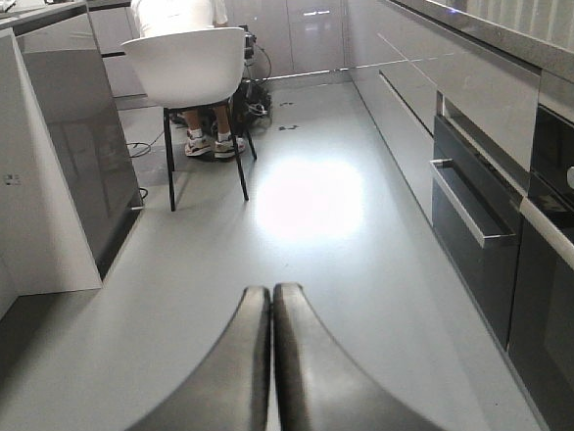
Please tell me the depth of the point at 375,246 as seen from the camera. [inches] 69in
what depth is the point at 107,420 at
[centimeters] 122cm
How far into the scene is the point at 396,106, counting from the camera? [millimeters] 2069mm
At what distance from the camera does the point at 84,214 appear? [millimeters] 1657mm
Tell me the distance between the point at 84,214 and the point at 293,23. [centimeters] 244cm
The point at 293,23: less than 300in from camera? Yes
